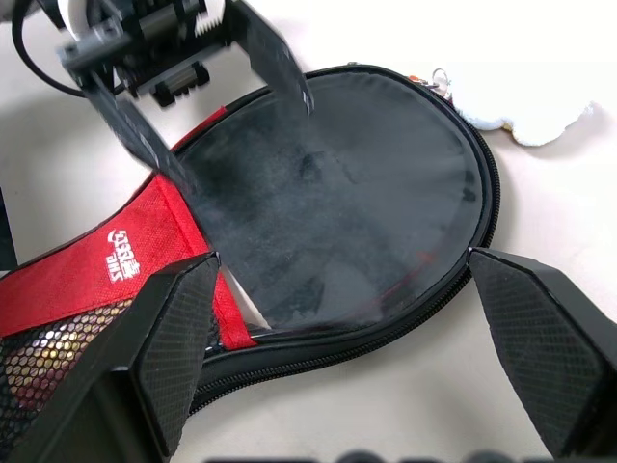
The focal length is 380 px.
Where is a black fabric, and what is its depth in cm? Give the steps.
Location: (337, 212)
Edge pixels: (231, 270), (451, 121)
Apparent span = sqrt((451 - 231)**2 + (270 - 121)**2) = 266 px
Actual span ~ 14.4 cm
Distance = focal length * actual span / apparent span = 380 * 14.4 / 266 = 20.6 cm
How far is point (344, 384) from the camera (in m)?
0.164
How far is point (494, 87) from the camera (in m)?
0.233
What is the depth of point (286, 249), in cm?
19.0
